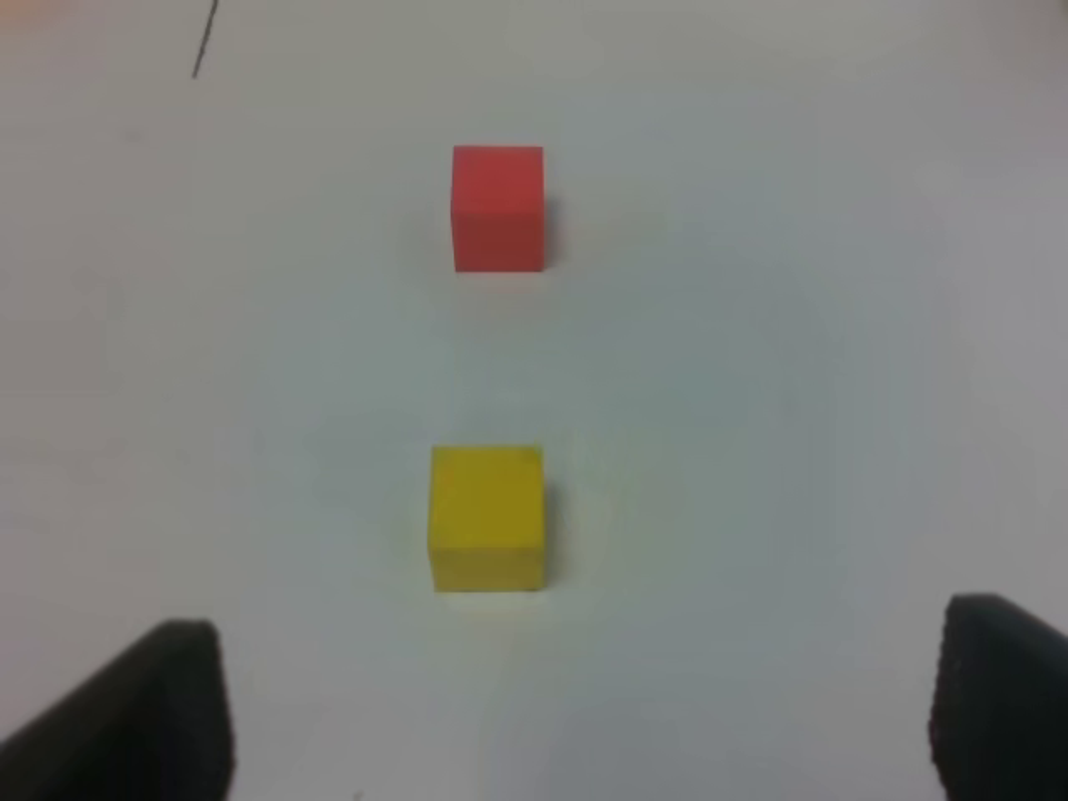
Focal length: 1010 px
The depth of the red cube @ [498, 204] is 432 mm.
The span of the red cube @ [498, 204] from edge to edge is 39 mm.
From where the picture was taken, the yellow cube @ [486, 516] is about 350 mm away.
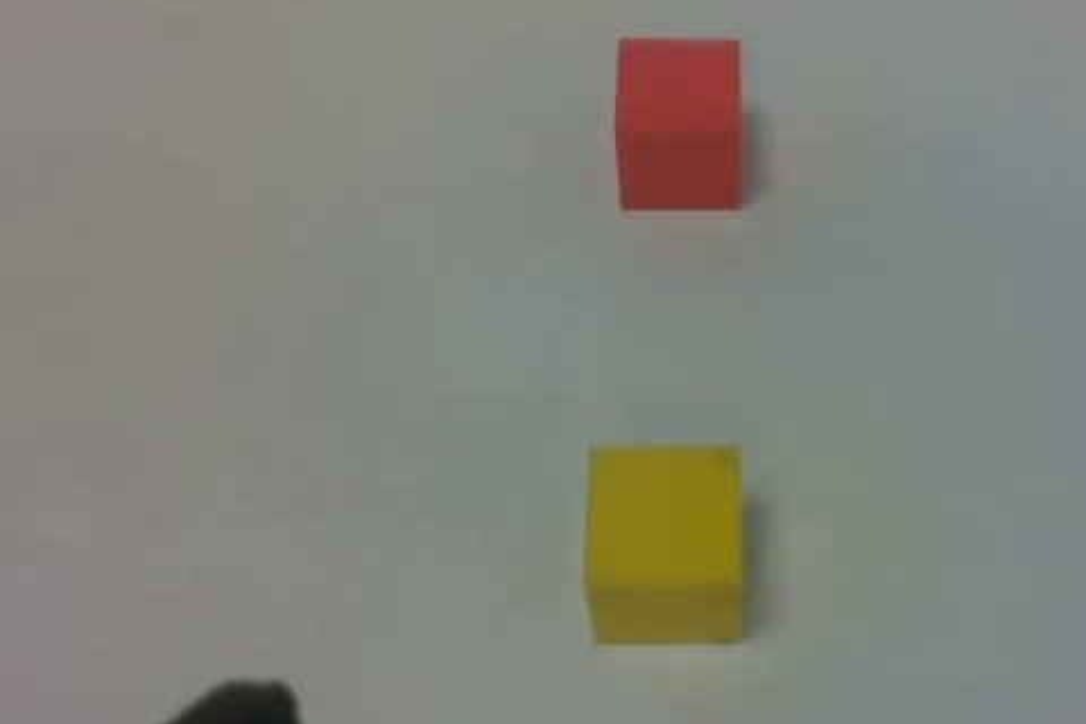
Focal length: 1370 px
The depth of the yellow block @ [668, 541] is 350 mm.
The span of the red block @ [682, 118] from edge to edge is 39 mm.
From where the picture was taken, the red block @ [682, 118] is about 431 mm away.
